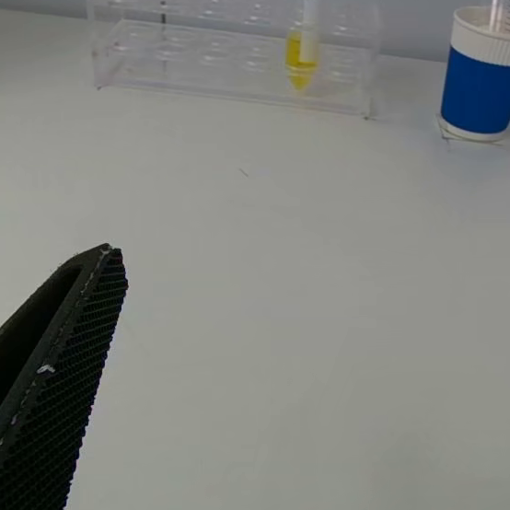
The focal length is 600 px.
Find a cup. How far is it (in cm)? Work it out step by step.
Pixel: (494, 57)
Endpoints: (483, 141), (501, 31)
Apparent size = sqrt((501 - 483)**2 + (141 - 31)**2) = 111 px
Real size ~ 9.0 cm
Depth = focal length * real size / apparent size = 600 * 9.0 / 111 = 48.6 cm
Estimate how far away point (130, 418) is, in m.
0.254
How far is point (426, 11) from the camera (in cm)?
64.4
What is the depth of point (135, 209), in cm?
37.3
